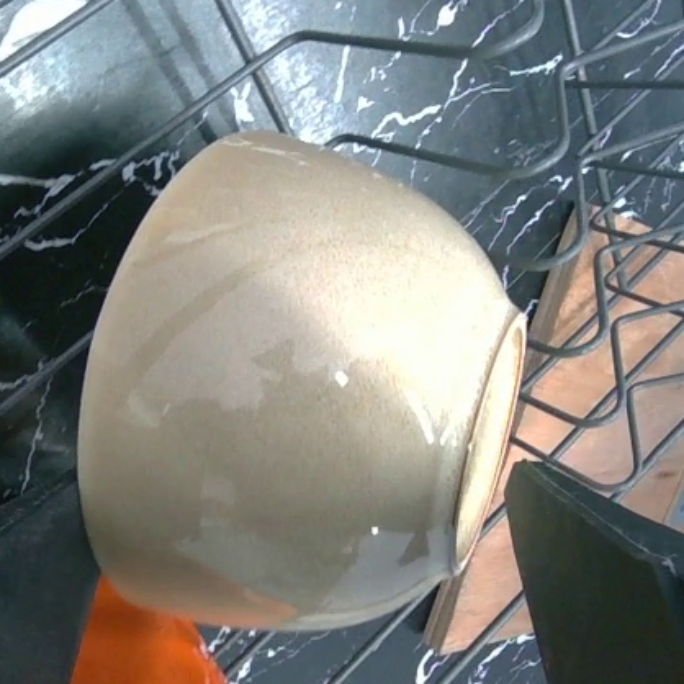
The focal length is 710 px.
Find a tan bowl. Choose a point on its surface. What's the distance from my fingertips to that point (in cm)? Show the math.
Where the fingertips would meet: at (309, 474), depth ≈ 14.9 cm
Tan bowl: at (310, 342), depth ≈ 11.1 cm
Forward = object depth - fingertip depth = 11.1 - 14.9 = -3.8 cm
Right of the fingertips ≈ 0.1 cm
Down from the fingertips ≈ -2.5 cm
Distance = sqrt(forward^2 + right^2 + down^2) = sqrt((-3.8)^2 + 0.1^2 + (-2.5)^2) = 4.5 cm
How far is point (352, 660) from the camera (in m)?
0.324
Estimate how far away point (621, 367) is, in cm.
32.8
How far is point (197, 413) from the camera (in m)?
0.110
